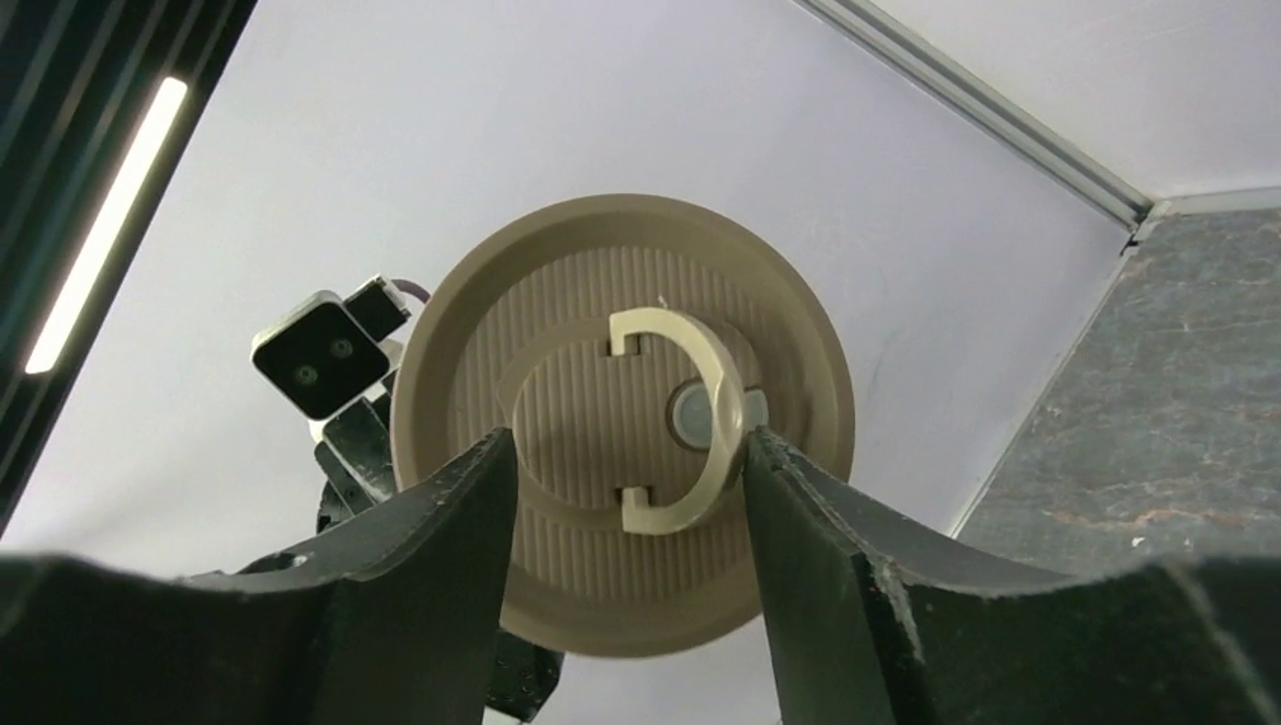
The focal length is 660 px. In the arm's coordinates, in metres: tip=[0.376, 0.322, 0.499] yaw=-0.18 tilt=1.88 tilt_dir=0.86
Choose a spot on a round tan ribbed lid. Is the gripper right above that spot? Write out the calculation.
Round tan ribbed lid: at (615, 592)
Spot straight below the gripper: (707, 482)
Error right in the image ~ -0.036 m
Error up in the image ~ -0.002 m
Image right, in the arm's axes = (cos(yaw), sin(yaw)) = (cos(-0.18), sin(-0.18)) = (0.984, -0.179)
Image up, in the arm's axes = (-sin(yaw), cos(yaw)) = (0.179, 0.984)
Move = error right * image right + error up * image up = -0.036 * (0.984, -0.179) + (-0.002) * (0.179, 0.984) = (-0.036, 0.004) m
Goal = tip + move = (0.376, 0.322) + (-0.036, 0.004) = (0.340, 0.326) m
Distance to move = sqrt((-0.036)**2 + 0.004**2) = 0.036 m
Lined up (within 0.02 m)? 0.036 >= 0.02, so no
